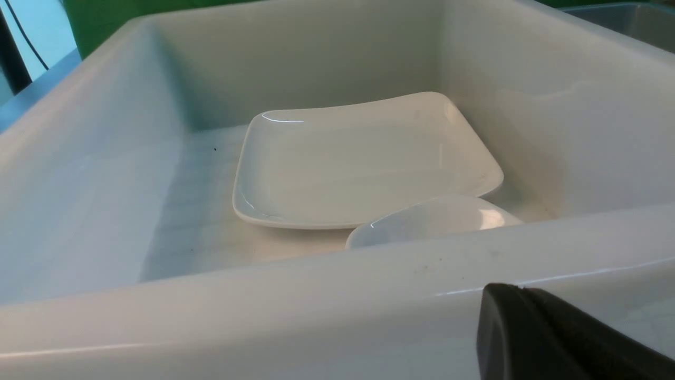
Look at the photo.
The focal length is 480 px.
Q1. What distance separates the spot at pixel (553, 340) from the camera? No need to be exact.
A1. ~0.09 m

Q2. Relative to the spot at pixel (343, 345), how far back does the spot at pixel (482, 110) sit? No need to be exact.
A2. ~0.36 m

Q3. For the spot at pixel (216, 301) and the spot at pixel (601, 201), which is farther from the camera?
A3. The spot at pixel (601, 201)

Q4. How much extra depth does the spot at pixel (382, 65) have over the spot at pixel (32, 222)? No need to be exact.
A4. ~0.32 m

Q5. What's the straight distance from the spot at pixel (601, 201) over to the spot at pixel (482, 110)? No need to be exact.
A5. ~0.20 m

